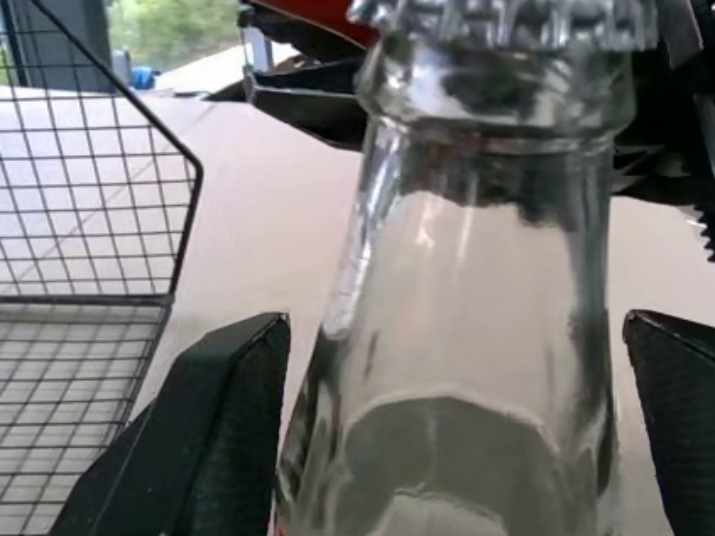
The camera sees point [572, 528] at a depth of 7.6 centimetres.
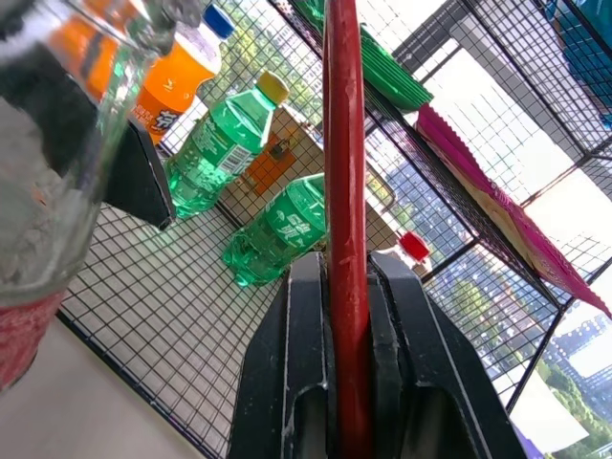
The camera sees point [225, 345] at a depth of 28.9 centimetres.
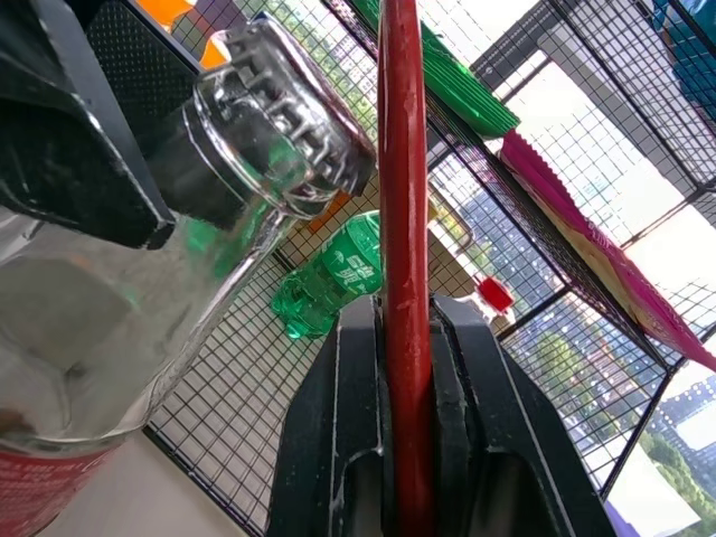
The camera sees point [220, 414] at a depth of 24.7 centimetres.
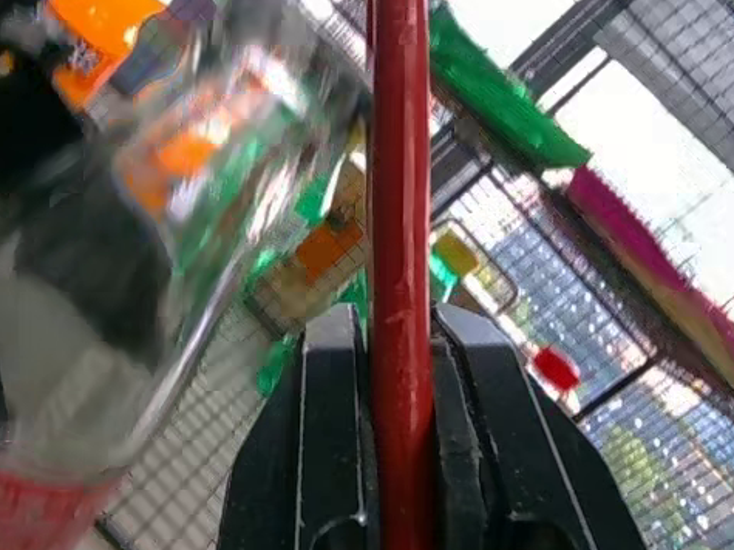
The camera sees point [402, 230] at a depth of 6.5 centimetres.
